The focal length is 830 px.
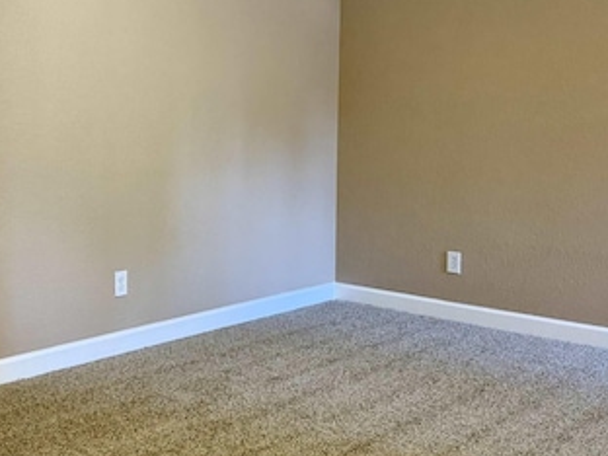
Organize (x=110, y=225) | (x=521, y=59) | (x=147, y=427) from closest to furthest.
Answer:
1. (x=147, y=427)
2. (x=110, y=225)
3. (x=521, y=59)

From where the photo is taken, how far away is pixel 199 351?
4.29 m

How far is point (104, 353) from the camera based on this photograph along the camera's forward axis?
13.5 ft

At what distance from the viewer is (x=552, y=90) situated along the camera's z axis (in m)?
4.74

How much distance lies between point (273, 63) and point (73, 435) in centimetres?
266

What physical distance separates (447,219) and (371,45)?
121cm

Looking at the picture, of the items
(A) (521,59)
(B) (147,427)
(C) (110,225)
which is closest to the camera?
(B) (147,427)

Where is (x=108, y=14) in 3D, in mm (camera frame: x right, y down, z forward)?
(-962, -1048, 3944)

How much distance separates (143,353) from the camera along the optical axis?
421 cm

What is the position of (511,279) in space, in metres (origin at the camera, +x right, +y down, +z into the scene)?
(1.18, 0.28, 4.99)

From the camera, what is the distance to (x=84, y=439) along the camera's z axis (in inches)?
122

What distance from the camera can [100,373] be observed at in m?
3.89

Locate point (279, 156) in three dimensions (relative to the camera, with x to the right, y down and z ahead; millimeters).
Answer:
(-153, -441, 5122)

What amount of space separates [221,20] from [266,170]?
37.8 inches

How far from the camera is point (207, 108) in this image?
457 cm

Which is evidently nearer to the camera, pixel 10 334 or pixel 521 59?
pixel 10 334

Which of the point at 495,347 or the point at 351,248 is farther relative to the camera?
the point at 351,248

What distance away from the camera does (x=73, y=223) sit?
12.8 feet

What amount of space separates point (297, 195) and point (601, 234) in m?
1.76

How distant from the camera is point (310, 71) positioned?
17.4ft

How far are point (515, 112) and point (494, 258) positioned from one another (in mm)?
859

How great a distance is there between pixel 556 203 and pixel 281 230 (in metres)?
1.59

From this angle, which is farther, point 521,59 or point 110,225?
point 521,59
